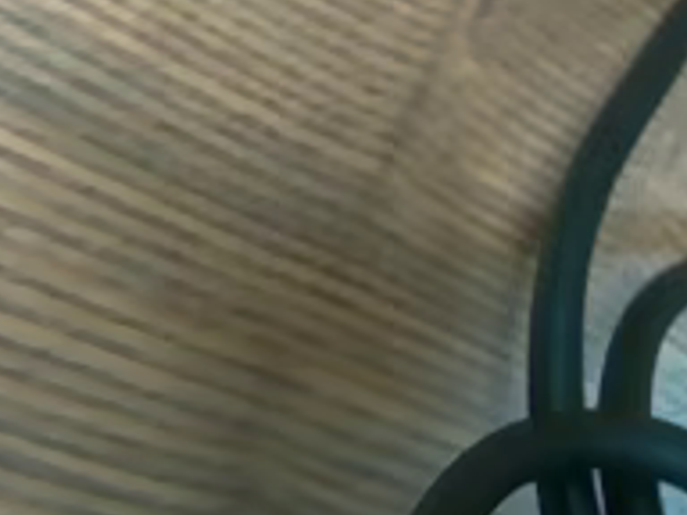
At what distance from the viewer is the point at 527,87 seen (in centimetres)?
14.2

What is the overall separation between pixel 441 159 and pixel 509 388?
3.1 cm

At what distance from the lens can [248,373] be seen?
12.9cm

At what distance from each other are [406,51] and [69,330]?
0.049 meters

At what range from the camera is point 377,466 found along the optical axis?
0.138 m

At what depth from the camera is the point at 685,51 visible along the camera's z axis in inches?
6.01

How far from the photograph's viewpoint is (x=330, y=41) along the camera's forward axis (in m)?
0.129

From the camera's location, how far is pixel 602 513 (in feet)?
0.388

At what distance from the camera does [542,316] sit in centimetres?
14.1

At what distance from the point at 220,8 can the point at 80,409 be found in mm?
44

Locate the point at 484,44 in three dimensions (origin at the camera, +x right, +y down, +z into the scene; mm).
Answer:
(17, -25, 138)

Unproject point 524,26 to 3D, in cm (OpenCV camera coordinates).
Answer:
(2.2, -2.8, 14.0)

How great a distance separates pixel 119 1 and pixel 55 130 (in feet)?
0.048

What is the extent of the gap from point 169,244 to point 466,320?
3.9 centimetres

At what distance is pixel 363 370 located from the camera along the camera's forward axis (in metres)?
0.135

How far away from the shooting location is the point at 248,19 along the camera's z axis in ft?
0.407

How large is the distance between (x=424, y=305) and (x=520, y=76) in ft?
0.100

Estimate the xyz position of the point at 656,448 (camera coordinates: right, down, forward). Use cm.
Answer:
(3.1, 1.9, 11.4)
